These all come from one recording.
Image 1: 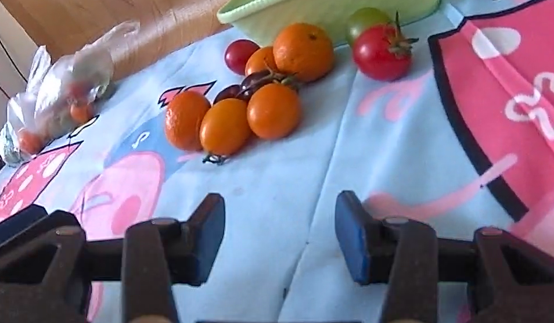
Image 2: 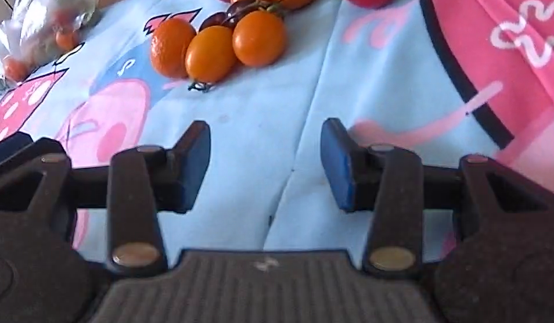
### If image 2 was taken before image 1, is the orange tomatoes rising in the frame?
no

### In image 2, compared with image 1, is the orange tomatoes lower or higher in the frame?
higher

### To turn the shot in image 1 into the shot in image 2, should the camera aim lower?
yes

